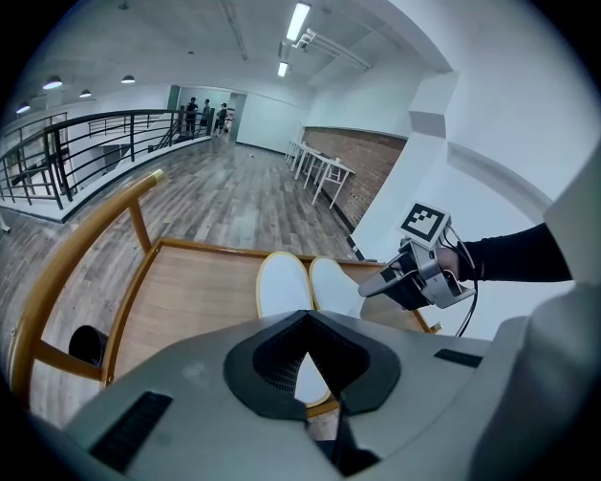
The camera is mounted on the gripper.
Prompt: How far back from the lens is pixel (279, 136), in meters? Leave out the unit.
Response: 4.59

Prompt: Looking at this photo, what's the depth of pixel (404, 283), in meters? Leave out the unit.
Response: 0.21

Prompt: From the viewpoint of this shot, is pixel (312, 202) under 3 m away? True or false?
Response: True

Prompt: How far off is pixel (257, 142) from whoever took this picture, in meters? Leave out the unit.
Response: 4.68

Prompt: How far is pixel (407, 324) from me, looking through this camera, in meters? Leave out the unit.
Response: 0.29

